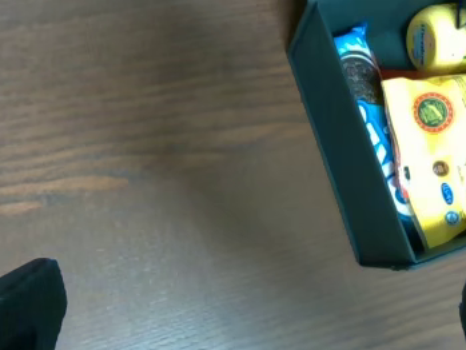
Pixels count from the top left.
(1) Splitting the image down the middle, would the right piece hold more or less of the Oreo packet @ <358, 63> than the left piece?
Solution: More.
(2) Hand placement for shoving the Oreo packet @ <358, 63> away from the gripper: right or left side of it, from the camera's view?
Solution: Left.
